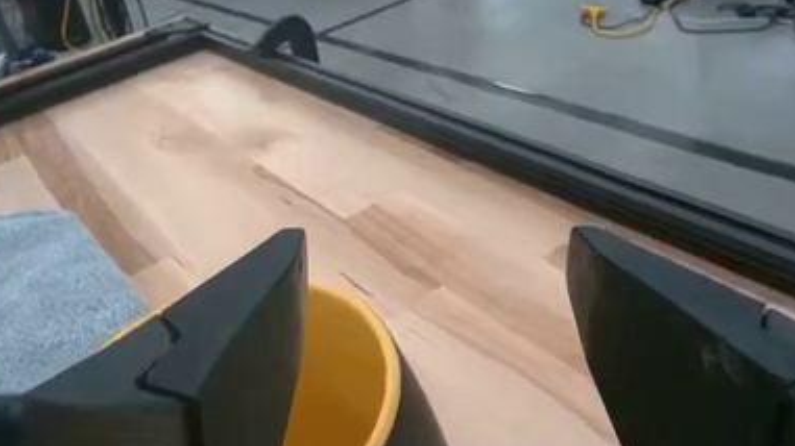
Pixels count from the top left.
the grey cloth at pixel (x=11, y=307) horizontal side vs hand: left
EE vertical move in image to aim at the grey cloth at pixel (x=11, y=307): down
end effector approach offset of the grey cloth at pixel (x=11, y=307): 0.204 m
